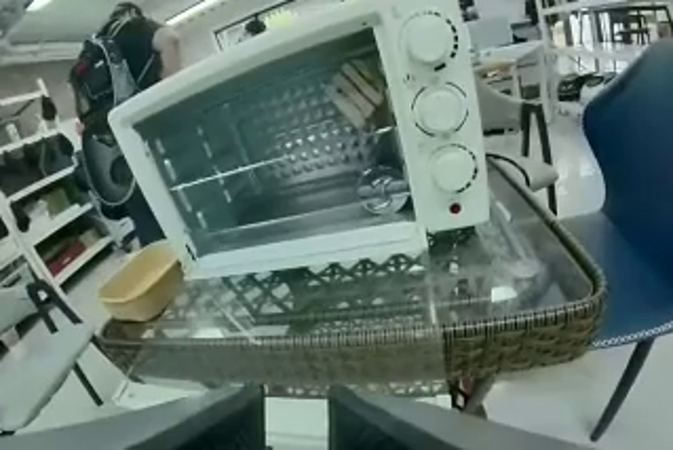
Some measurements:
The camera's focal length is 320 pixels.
width of the white toaster oven @ (328, 140):
26.1 cm.
